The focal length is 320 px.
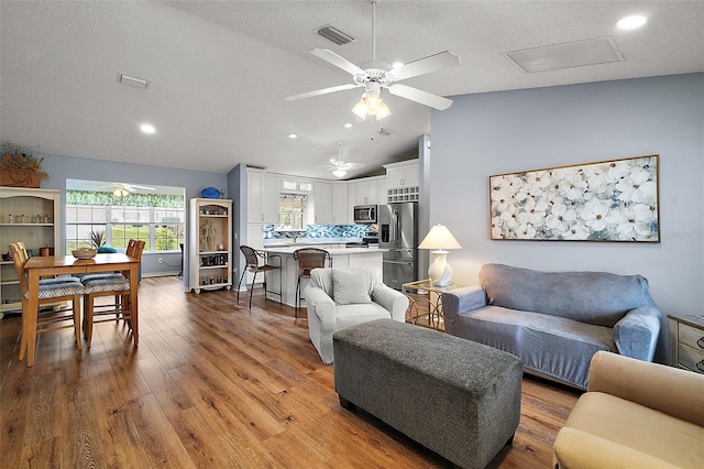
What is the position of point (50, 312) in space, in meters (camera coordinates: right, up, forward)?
(-4.11, -1.06, 4.38)

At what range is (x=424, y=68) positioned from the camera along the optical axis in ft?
6.61

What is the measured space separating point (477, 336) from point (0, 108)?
5.76 m

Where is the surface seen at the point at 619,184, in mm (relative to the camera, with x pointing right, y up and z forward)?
(2412, 451, 2895)

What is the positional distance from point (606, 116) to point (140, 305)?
6408 millimetres

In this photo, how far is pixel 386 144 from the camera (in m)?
6.04

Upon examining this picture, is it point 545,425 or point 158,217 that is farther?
point 158,217

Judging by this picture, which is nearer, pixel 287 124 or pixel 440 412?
pixel 440 412

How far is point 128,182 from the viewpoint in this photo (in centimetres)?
554

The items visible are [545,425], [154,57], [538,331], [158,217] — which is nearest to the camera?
[545,425]

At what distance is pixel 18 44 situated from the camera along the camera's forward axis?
281 cm

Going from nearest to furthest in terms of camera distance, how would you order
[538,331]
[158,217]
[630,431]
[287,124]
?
1. [630,431]
2. [538,331]
3. [287,124]
4. [158,217]

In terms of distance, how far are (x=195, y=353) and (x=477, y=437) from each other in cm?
266

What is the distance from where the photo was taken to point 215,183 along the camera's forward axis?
21.3ft

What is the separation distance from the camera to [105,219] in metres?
7.62

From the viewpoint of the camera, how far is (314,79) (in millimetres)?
3641

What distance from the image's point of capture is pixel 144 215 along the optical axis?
8.16m

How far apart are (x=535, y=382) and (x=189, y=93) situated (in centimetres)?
463

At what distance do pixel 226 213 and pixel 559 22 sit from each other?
5795 millimetres

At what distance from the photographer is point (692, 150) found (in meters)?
2.63

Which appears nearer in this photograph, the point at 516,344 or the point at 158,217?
the point at 516,344

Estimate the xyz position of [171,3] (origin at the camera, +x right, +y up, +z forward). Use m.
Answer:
(-1.40, 1.79, 2.49)

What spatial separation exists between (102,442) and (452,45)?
11.8 ft
